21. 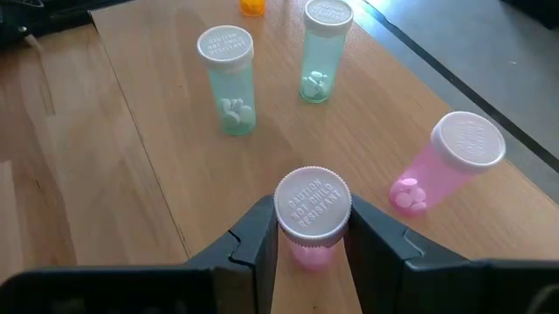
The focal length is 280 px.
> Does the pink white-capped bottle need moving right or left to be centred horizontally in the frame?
left
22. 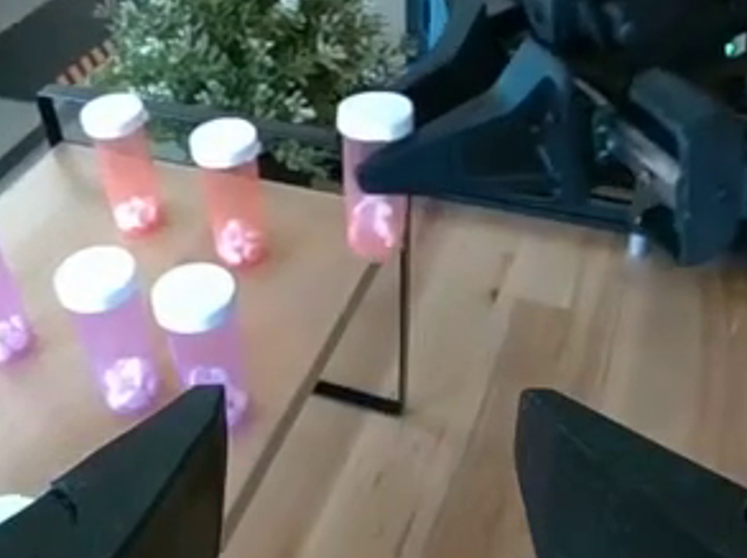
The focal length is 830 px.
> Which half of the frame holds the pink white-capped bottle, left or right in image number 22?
left
